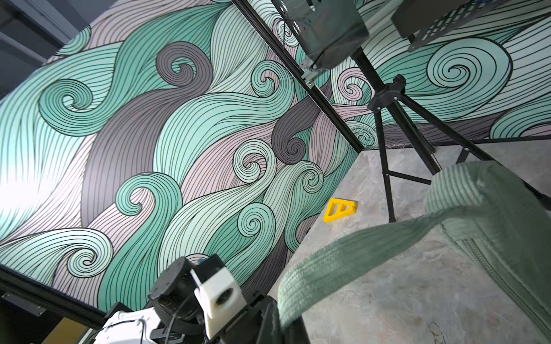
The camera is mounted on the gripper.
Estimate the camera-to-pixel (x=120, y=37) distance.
58.4 centimetres
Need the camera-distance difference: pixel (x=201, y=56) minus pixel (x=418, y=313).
30.0 centimetres
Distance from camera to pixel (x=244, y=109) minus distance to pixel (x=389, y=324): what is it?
34.0 centimetres
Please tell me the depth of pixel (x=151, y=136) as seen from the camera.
62.2 centimetres
